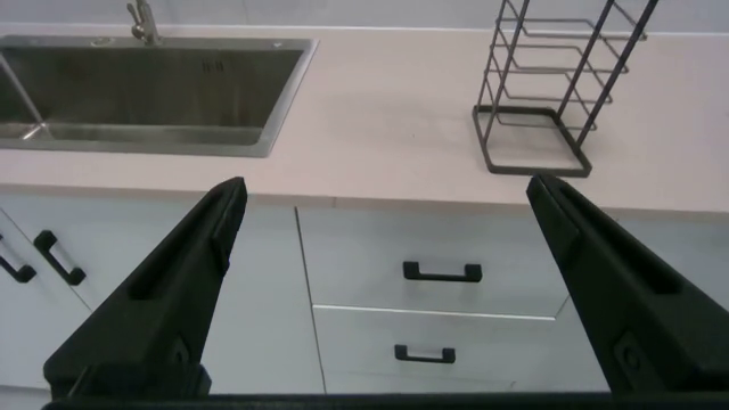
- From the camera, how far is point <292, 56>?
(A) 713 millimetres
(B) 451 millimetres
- A
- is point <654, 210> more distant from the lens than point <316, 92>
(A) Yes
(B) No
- B
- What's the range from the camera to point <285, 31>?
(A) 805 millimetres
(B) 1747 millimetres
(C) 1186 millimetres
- A
